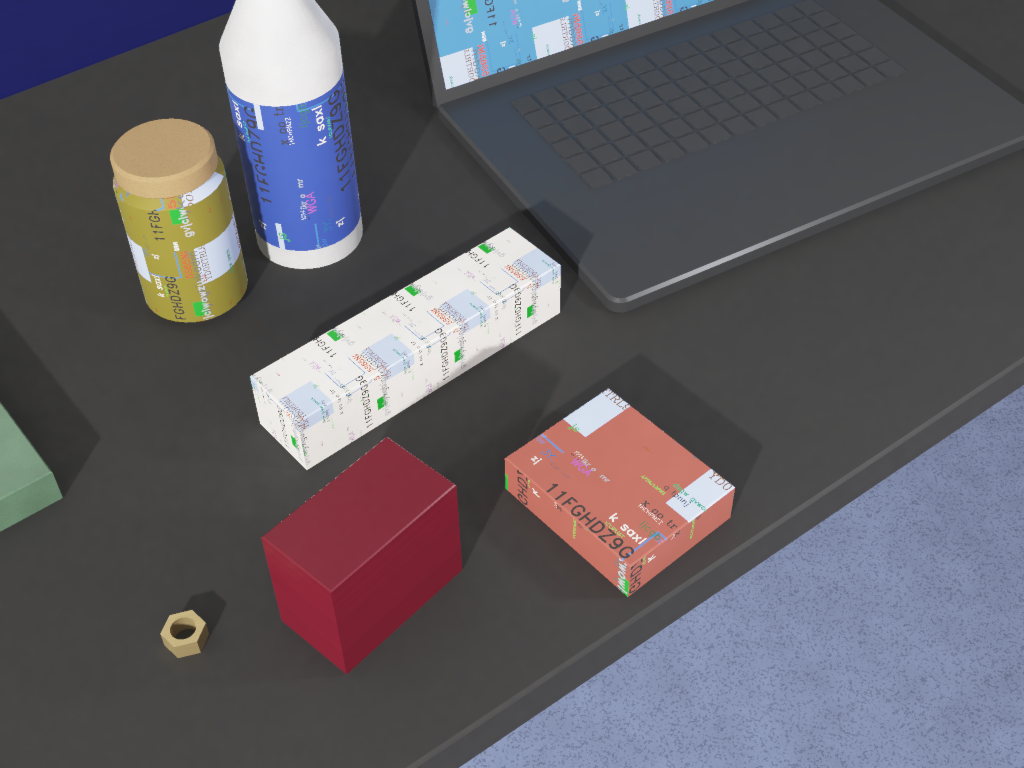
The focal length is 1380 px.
**Question:** I want to know how far the spot at <201, 270> is from the camera.
[A] 68.9 inches
[B] 31.8 inches
**Answer:** B

**Question:** Find the real distance, not the image one, between the box at <618, 490> and the nut at <179, 625>.
[A] 9.1 inches
[B] 35.8 inches
[C] 22.7 inches
[D] 14.4 inches
**Answer:** A

**Question:** What is the depth value of the spot at <837, 143>?
[A] 85.2 inches
[B] 129.6 inches
[C] 36.8 inches
[D] 56.0 inches
**Answer:** C

**Question:** Would you say the spot at <882, 97> or the box at <618, 490> is farther from the camera?
[A] the box at <618, 490>
[B] the spot at <882, 97>
**Answer:** B

